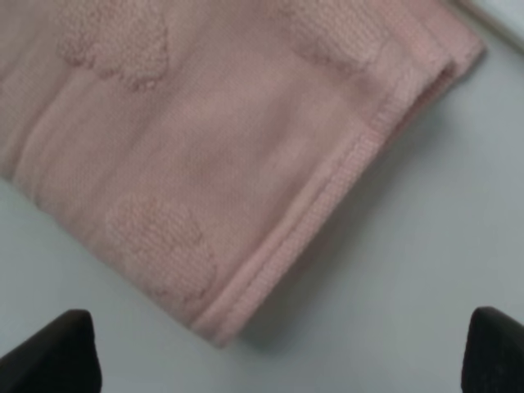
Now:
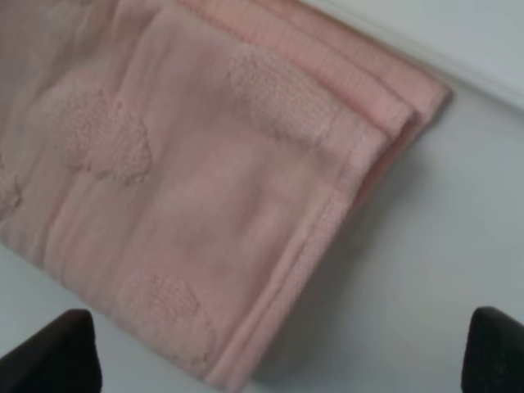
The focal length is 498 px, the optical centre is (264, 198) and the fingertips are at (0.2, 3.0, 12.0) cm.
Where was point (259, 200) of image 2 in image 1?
[285, 126]
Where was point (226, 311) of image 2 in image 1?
[233, 244]
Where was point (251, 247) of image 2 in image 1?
[271, 177]
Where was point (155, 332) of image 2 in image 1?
[146, 261]
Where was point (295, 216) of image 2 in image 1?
[322, 149]
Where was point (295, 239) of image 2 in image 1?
[318, 174]
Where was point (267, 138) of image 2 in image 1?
[302, 61]
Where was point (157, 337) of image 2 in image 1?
[147, 268]
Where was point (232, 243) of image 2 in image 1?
[250, 170]
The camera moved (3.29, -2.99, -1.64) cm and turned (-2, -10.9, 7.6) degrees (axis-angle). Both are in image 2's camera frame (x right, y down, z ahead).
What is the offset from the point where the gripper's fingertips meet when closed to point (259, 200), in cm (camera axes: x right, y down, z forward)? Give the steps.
Match in image 1: (285, 126)
Lens distortion: small
With the camera's turn undone = (285, 126) rotated by (2, 10.9, -7.6) degrees = (371, 98)
Disparity in x = 371 - 259 = 112 px
Pixels from centre = 371 - 264 = 107 px
Depth = (focal length * move right - pixels from centre * move ahead) / disparity = (498 * 3.29 - 107 * (-1.64)) / 112 = (1638.42 - (-175.48)) / 112 = 1813.9 / 112 = 16.2 cm
Right of the camera = (x - centre x) * depth / focal length = (259 - 264) * 16.2 / 498 = -0.2 cm
Down from the camera = (y - centre y) * depth / focal length = (200 - 198) * 16.2 / 498 = 0.1 cm
From the fingertips = (right, down, depth) - fingertips = (-0.2, 0.1, 16.2) - (0.2, 3.0, 12.0) = (-0.4, -2.9, 4.2) cm
Between the fingers? no
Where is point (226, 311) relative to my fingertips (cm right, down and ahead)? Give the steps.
Match in image 1: (233, 244)
Lens distortion: small
With the camera's turn undone = (233, 244) rotated by (2, 10.9, -7.6) degrees = (333, 224)
Disparity in x = 333 - 226 = 107 px
Pixels from centre = 333 - 264 = 69 px
Depth = (focal length * move right - pixels from centre * move ahead) / disparity = (498 * 3.29 - 69 * (-1.64)) / 107 = (1638.42 - (-113.16)) / 107 = 1751.58 / 107 = 16.4 cm
Right of the camera = (x - centre x) * depth / focal length = (226 - 264) * 16.4 / 498 = -1.3 cm
Down from the camera = (y - centre y) * depth / focal length = (311 - 198) * 16.4 / 498 = 3.7 cm
From the fingertips = (right, down, depth) - fingertips = (-1.3, 3.7, 16.4) - (0.2, 3.0, 12.0) = (-1.5, 0.7, 4.4) cm
Between the fingers? no
